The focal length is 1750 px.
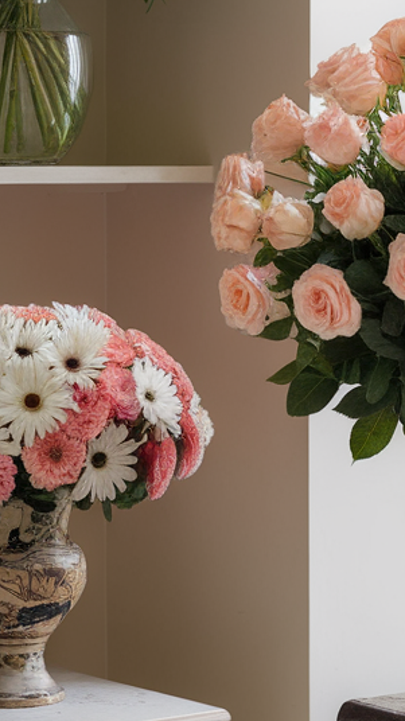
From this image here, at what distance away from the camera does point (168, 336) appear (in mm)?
2552

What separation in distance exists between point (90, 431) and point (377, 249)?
0.42 meters

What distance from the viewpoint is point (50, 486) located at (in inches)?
80.9

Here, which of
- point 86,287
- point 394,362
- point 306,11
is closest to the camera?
point 394,362

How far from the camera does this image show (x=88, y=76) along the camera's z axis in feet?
7.53

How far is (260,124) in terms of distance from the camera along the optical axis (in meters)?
1.96

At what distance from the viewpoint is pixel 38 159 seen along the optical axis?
7.51ft

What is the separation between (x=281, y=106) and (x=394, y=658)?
32.6 inches

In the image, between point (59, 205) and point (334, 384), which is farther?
point (59, 205)

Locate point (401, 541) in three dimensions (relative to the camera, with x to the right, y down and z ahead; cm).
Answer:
(27, 24, 238)

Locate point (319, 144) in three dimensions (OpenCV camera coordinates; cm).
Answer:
(12, -23, 185)

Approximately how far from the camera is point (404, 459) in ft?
7.77

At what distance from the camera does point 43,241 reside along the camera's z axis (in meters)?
2.62

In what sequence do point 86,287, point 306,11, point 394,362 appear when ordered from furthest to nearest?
point 86,287 > point 306,11 > point 394,362

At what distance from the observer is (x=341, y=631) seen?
2.33 m

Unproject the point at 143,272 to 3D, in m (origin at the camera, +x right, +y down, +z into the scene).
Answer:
(-0.09, -0.13, 2.60)

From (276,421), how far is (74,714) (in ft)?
1.53

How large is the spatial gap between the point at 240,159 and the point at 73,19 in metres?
0.60

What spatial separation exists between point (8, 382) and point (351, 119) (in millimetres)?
519

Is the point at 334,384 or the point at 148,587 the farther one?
the point at 148,587

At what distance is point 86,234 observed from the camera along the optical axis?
2.66 metres

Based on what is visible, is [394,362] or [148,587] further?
[148,587]

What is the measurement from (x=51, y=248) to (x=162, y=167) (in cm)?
29
